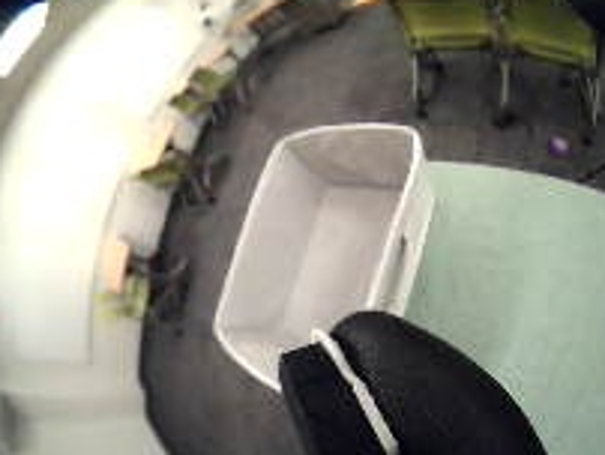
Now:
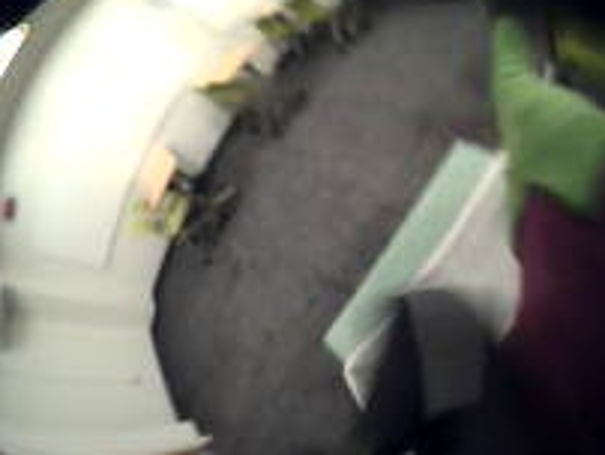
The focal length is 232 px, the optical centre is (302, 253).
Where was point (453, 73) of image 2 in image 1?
[339, 102]
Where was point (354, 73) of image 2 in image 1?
[263, 130]
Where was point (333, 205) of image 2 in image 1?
hidden
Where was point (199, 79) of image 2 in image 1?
[132, 167]
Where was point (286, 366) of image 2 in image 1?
[271, 406]
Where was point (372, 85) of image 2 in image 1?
[278, 136]
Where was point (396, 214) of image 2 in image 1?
hidden
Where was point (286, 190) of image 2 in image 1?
[229, 247]
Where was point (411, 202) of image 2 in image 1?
hidden
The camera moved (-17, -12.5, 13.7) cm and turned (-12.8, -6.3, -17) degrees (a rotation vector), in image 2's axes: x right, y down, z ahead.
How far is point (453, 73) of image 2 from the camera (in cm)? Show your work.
Same point in image 1: (339, 102)
Lens distortion: too large to triangulate
Depth ≈ 105.8 cm
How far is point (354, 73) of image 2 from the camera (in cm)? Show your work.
Same point in image 1: (263, 130)
Lens distortion: too large to triangulate
Depth ≈ 153.5 cm
